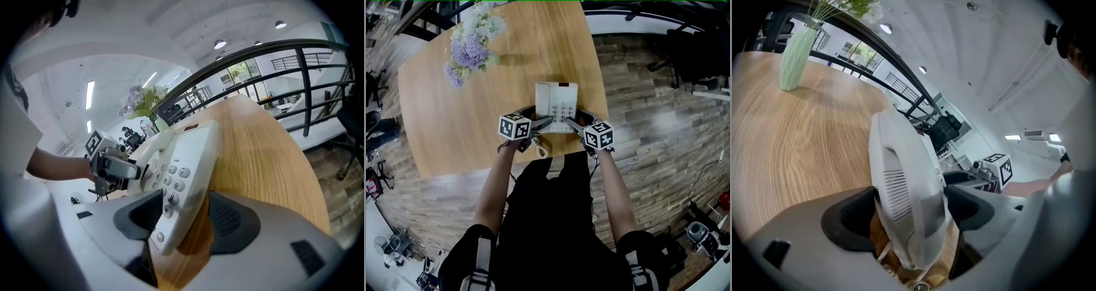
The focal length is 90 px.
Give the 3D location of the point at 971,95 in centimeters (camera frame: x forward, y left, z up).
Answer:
(385.2, -322.7, 281.3)

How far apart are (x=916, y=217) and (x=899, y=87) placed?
6.546 metres

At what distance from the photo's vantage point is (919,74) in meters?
4.822

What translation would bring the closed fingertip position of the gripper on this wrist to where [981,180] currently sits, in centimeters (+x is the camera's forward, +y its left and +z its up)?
(4.7, -14.7, -2.5)

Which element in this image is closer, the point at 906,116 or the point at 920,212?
the point at 920,212

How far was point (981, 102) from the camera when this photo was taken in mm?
3671

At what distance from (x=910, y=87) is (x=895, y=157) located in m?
6.284

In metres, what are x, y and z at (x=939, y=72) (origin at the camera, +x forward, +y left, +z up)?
(4.131, -1.612, 4.464)

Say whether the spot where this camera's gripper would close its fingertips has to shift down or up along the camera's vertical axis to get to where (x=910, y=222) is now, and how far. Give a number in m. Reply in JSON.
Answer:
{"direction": "down", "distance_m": 0.027}

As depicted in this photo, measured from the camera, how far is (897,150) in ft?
0.269

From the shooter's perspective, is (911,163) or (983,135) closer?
(911,163)

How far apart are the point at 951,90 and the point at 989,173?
219.86 inches

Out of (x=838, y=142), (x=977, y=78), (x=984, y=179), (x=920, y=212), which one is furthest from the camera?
(x=977, y=78)

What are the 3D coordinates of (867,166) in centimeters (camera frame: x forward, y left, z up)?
(12.7, 7.4, -3.4)

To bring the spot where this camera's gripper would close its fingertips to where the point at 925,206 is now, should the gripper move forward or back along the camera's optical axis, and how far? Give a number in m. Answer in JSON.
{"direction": "back", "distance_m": 0.045}

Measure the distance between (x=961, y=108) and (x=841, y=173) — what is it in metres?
5.476

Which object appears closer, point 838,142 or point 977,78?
point 838,142

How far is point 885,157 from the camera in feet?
0.284

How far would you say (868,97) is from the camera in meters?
0.293

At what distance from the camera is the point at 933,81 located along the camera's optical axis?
14.921ft

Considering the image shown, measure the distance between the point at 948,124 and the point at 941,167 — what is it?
1479 mm

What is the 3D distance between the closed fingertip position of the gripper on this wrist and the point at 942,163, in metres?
3.004

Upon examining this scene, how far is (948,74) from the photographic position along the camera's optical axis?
3.932 m

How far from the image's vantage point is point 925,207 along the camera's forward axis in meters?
0.064

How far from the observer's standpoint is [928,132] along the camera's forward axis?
173.2cm

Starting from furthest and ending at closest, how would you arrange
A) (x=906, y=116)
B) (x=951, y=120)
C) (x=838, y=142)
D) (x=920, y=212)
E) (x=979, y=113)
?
(x=979, y=113) → (x=951, y=120) → (x=906, y=116) → (x=838, y=142) → (x=920, y=212)

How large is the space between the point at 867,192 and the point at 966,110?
17.920ft
